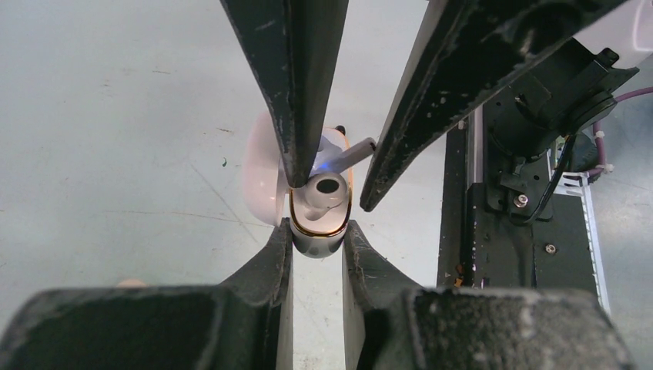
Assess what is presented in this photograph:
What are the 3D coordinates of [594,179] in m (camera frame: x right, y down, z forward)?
(0.306, -0.007, 0.377)

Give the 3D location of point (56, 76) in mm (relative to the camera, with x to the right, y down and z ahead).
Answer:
(-369, -148, 444)

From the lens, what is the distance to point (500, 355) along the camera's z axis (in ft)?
0.099

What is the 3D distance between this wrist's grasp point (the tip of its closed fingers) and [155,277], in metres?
0.251

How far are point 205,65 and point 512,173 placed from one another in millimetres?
415

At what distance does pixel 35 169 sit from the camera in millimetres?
377

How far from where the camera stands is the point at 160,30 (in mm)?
489

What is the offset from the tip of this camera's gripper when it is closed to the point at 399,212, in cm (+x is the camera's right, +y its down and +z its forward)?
(7.9, 1.1, 20.9)

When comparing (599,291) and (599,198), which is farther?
(599,198)

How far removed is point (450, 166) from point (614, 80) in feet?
0.554

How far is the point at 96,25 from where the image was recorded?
1.619 ft

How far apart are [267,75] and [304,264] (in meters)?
0.277

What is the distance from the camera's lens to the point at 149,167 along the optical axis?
14.94 inches

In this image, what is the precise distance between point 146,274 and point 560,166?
0.426 m

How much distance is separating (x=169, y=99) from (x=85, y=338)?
455mm

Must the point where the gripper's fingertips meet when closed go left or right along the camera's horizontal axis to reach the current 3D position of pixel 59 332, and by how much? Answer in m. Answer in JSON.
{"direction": "left", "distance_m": 0.024}

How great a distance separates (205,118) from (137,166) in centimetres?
9.7

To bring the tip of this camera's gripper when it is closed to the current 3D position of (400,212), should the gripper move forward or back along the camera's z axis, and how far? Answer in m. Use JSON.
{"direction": "forward", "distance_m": 0.209}

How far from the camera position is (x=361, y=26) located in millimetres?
498

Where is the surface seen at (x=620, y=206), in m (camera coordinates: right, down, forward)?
(0.325, 0.023, 0.365)

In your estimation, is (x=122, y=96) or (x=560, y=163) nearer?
(x=560, y=163)

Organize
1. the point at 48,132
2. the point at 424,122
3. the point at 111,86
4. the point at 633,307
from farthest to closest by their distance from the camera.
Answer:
the point at 111,86 > the point at 48,132 > the point at 633,307 > the point at 424,122

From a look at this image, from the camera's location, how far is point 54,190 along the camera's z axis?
0.365m

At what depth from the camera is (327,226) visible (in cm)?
11.7

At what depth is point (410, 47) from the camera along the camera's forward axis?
0.480m

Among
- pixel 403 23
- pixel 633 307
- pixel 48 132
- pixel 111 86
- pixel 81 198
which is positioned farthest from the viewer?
pixel 403 23

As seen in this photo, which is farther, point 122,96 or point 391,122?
point 122,96
